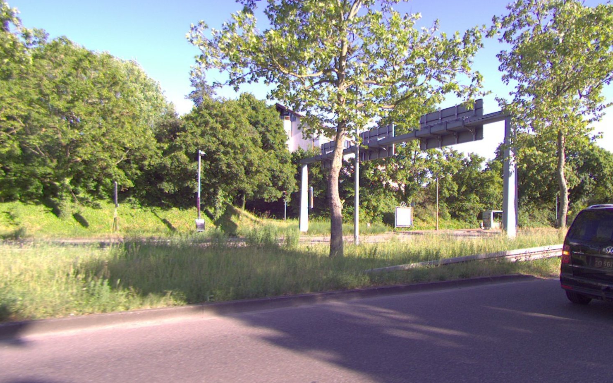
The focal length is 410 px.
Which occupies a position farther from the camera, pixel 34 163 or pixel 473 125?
pixel 34 163

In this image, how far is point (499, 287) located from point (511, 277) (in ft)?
4.53

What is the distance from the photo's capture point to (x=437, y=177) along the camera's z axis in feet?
173

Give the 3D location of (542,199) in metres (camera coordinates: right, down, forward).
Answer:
(34.72, 1.13, 59.48)

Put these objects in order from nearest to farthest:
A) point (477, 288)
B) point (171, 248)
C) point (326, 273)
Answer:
point (326, 273) → point (477, 288) → point (171, 248)

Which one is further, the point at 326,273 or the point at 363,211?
the point at 363,211

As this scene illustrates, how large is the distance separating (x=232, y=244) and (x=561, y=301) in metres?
8.28

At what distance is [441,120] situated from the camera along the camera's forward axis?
71.0 feet

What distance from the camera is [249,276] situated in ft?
20.5

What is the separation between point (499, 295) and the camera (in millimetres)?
7020

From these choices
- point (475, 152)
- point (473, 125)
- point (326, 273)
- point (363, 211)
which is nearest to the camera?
point (326, 273)

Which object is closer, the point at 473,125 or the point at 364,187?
the point at 473,125

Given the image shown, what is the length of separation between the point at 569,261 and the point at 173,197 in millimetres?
33880

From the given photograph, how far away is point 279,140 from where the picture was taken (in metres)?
44.5

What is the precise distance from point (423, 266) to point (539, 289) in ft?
7.60

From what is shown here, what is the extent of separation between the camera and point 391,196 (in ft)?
153

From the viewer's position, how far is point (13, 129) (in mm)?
28754

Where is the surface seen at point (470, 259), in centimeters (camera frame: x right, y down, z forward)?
(373, 148, 914)

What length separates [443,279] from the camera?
7.79 meters

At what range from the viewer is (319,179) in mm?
49692

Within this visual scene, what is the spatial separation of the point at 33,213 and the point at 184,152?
10999 millimetres

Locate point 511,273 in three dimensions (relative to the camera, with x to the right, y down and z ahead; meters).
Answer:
(4.54, 1.74, 8.89)

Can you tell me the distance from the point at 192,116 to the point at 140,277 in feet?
97.0
